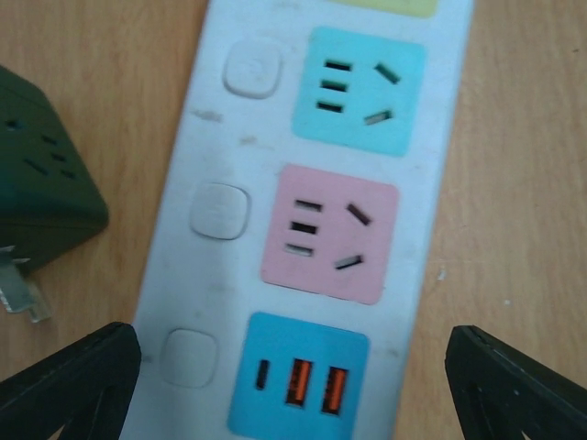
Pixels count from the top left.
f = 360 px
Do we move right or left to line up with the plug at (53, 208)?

Pretty sure it's left.

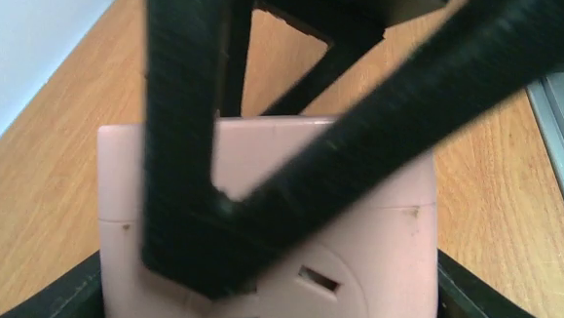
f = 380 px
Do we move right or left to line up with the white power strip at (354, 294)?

Pretty sure it's right.

